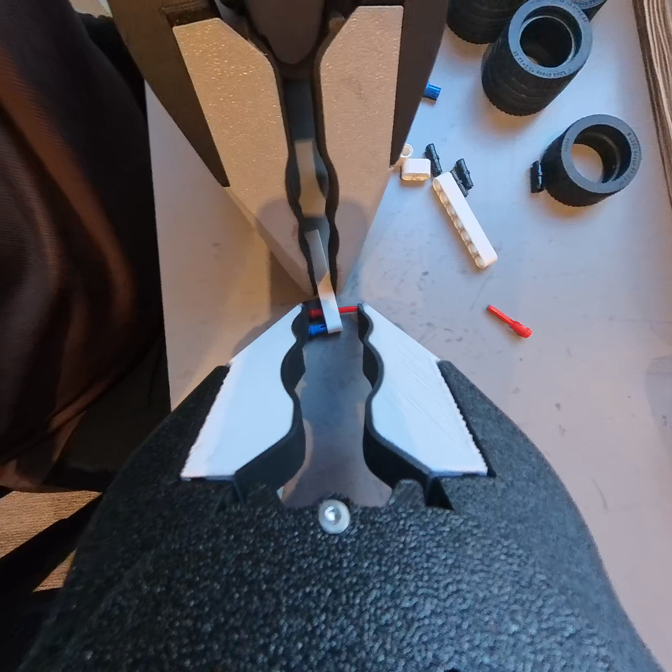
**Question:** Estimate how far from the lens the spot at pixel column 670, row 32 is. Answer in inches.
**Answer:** 5.8 inches

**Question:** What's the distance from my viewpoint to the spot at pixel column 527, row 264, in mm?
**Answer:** 157 millimetres

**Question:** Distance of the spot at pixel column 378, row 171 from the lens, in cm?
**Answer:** 10.6 centimetres

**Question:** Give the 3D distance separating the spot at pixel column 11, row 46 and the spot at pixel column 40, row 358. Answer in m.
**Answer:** 0.153 metres

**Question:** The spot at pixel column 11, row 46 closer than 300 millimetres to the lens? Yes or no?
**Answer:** yes

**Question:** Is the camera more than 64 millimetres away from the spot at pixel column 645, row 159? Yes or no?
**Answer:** yes

